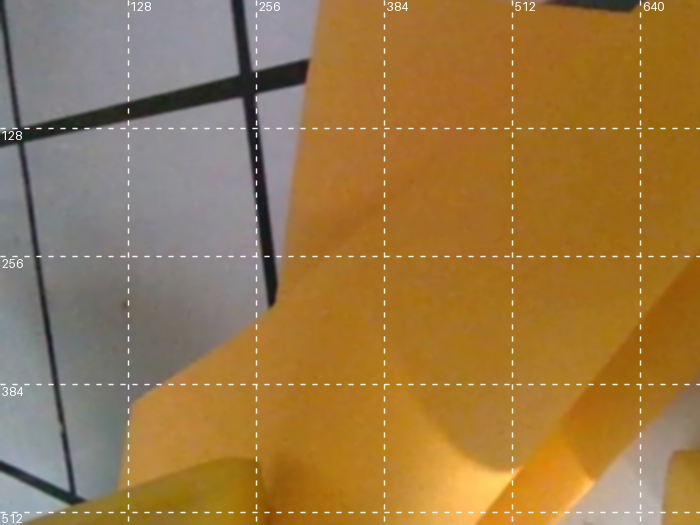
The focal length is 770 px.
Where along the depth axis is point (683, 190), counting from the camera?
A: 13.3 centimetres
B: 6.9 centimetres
B
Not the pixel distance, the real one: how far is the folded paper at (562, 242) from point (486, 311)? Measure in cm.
1.1 centimetres
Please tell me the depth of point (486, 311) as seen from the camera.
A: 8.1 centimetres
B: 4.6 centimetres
A
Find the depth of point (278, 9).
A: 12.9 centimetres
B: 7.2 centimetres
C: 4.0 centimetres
A
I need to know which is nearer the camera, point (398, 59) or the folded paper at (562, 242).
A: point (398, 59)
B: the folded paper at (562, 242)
B
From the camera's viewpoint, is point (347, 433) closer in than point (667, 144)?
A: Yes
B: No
B
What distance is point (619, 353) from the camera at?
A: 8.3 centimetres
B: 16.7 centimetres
A
